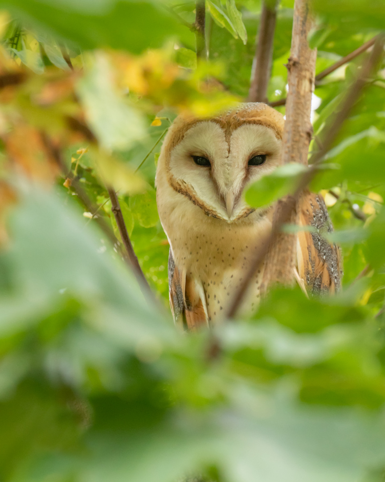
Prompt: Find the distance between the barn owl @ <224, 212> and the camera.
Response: The camera is separated from the barn owl @ <224, 212> by 592 mm.

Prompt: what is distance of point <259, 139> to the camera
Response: Seen from the camera, point <259, 139> lies at a depth of 586 mm.

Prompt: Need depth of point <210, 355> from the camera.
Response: Point <210, 355> lies at roughly 298 mm from the camera.

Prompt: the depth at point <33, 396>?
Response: Point <33, 396> sits 294 mm from the camera.

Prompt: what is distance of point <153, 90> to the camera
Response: The camera is separated from point <153, 90> by 312 mm.

